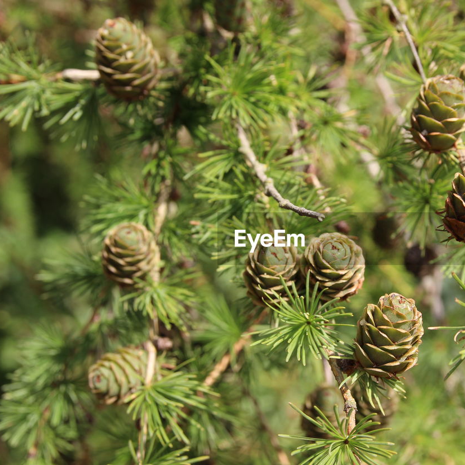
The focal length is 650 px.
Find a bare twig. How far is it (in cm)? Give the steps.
Position in the image: (146, 382)
Edges: (138, 463), (151, 342)
Apparent size = sqrt((151 - 138)^2 + (463 - 342)^2) = 122 px
Physical size: about 4.2 cm
Depth = focal length * physical size / apparent size = 650 * 4.2 / 122 = 22.4 cm
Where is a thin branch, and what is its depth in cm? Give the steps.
Position in the image: (268, 180)
Edges: (236, 125), (319, 221)
Apparent size = sqrt((319 - 236)^2 + (221 - 125)^2) = 127 px
Physical size: about 4.2 cm
Depth = focal length * physical size / apparent size = 650 * 4.2 / 127 = 21.5 cm
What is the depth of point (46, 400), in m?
0.254
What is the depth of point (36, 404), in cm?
25.9
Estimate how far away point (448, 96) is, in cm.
20.0
